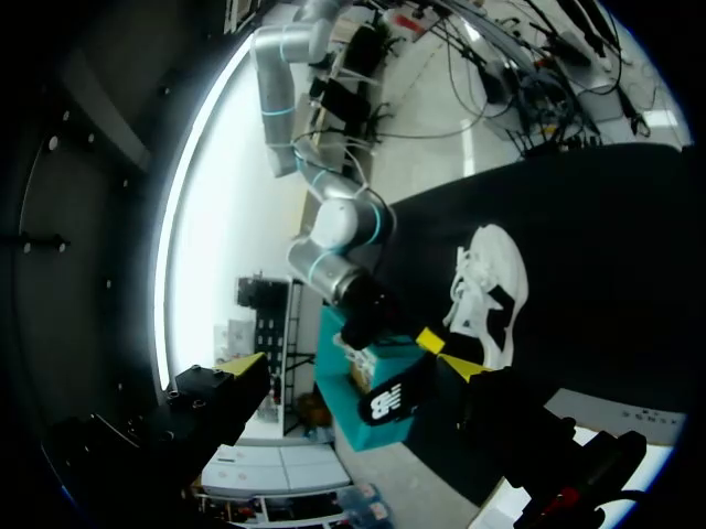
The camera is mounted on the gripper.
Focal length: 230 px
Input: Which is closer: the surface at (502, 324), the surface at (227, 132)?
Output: surface at (502, 324)
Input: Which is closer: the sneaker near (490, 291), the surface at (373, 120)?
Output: sneaker near (490, 291)
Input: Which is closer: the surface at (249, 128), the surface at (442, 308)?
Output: surface at (442, 308)
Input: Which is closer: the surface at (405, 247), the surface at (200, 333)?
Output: surface at (405, 247)
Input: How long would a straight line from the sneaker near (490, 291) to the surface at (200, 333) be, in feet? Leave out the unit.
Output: 11.4
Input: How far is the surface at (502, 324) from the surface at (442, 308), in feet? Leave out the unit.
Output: 0.7
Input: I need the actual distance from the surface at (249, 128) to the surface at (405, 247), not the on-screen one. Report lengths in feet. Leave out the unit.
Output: 11.2
